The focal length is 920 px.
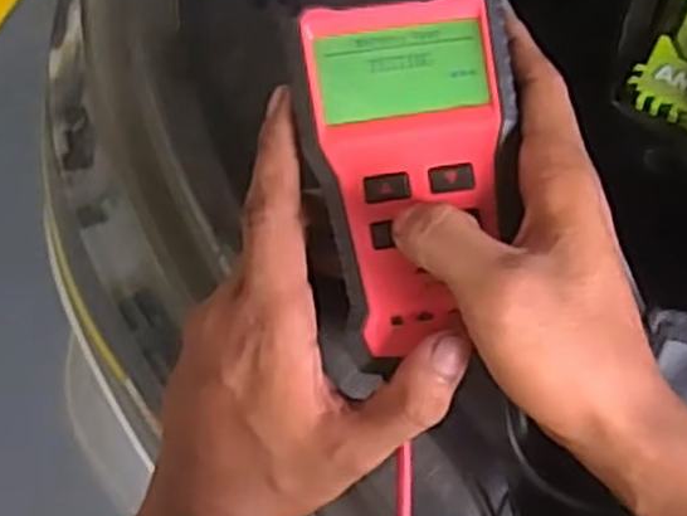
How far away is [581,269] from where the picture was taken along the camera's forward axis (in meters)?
0.311

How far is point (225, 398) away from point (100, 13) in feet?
0.674

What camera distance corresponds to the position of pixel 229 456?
0.368 metres

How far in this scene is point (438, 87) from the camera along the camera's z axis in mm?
356

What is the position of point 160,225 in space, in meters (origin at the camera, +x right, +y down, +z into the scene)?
(-0.081, -0.014, 0.450)

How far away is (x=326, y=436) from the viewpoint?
1.175ft

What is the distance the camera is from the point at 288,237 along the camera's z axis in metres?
0.359

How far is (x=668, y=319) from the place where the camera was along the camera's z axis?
0.392 meters

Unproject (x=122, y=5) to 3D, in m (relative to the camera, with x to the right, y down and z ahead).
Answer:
(-0.099, -0.118, 0.462)

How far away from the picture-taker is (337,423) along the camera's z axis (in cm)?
35.8

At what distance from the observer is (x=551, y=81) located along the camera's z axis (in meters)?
0.350

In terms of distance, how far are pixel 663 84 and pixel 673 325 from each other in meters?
0.140

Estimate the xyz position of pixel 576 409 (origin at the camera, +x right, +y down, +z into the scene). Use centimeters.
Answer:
(8.2, 5.3, 31.2)

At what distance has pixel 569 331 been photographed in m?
0.305
